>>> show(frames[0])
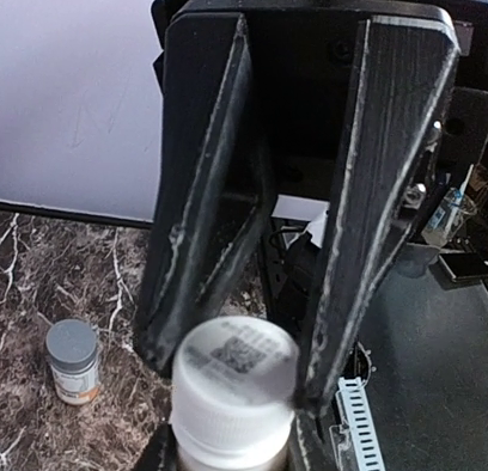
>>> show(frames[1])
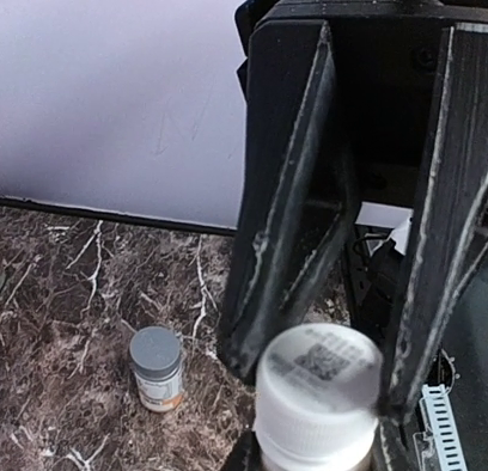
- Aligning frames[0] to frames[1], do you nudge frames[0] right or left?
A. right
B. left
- A. right
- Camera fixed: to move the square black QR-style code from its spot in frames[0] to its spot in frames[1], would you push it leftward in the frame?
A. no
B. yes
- A. no
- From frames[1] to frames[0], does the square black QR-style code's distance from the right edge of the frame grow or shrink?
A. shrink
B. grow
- B. grow
